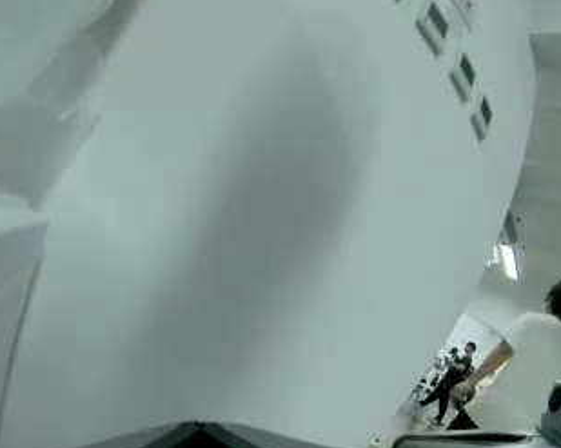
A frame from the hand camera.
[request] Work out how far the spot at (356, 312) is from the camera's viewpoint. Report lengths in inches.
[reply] Approximately 19.9in.
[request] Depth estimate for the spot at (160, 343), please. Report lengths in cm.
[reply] Approximately 31.4cm.
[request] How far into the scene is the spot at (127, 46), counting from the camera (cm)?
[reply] Approximately 24.9cm.
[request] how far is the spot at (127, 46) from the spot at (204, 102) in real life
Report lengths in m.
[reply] Approximately 0.104m.
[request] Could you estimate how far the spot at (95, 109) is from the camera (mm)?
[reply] Approximately 240mm.
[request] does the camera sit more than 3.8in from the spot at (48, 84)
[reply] Yes.
